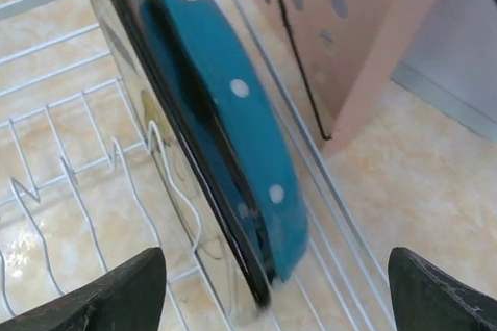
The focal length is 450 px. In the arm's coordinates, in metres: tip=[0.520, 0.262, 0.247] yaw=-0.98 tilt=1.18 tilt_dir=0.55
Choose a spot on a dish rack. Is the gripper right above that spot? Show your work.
Dish rack: pixel (11, 201)
Where the gripper would land: (267, 281)
Gap right in the image ≈ -0.199 m
Gap up in the image ≈ 0.079 m
Image right, in the arm's axes = (cos(yaw), sin(yaw)) = (cos(-0.98), sin(-0.98)) = (0.557, -0.830)
Image up, in the arm's axes = (-sin(yaw), cos(yaw)) = (0.830, 0.557)
Move = gap right × image right + gap up × image up = -0.199 × (0.557, -0.830) + 0.079 × (0.830, 0.557) = (-0.045, 0.209) m
New position = tip + move = (0.520, 0.262) + (-0.045, 0.209) = (0.475, 0.471) m
Distance to move = √((-0.045)² + 0.209²) = 0.214 m
Lined up (within 0.02 m)? 0.214 ≥ 0.02, so no
